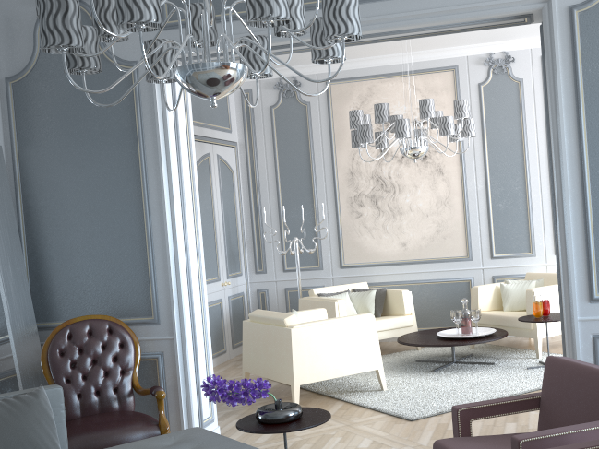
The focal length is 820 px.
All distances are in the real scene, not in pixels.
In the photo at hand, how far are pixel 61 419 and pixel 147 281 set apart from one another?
4.52ft

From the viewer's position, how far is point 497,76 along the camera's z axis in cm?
751

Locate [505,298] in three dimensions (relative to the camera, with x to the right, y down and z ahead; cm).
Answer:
(178, 64, 694)

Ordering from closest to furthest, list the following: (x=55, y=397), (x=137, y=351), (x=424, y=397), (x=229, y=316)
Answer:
(x=55, y=397), (x=137, y=351), (x=424, y=397), (x=229, y=316)

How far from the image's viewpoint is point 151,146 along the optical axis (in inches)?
179

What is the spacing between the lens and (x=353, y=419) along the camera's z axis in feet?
16.5

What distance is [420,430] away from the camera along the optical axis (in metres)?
4.62

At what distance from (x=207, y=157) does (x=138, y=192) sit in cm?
298

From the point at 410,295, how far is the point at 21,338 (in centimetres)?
362

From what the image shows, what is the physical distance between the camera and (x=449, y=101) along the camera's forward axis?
765cm

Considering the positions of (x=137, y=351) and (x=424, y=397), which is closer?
(x=137, y=351)

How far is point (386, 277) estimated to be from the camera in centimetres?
788

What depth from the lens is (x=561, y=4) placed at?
153 inches

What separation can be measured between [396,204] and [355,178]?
1.55ft

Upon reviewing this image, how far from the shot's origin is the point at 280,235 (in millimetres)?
8192

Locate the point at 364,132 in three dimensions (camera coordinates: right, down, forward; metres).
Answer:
(0.49, -0.69, 6.14)

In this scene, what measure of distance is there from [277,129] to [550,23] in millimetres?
4485

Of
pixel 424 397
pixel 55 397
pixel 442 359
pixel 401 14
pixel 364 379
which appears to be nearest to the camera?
pixel 55 397

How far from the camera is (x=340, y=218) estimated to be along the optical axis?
8.00 m

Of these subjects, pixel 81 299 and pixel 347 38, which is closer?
pixel 347 38

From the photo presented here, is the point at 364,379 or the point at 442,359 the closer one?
the point at 364,379

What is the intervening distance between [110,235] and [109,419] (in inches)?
40.4

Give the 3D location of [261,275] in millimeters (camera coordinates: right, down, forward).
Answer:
(-375, 509, 8257)
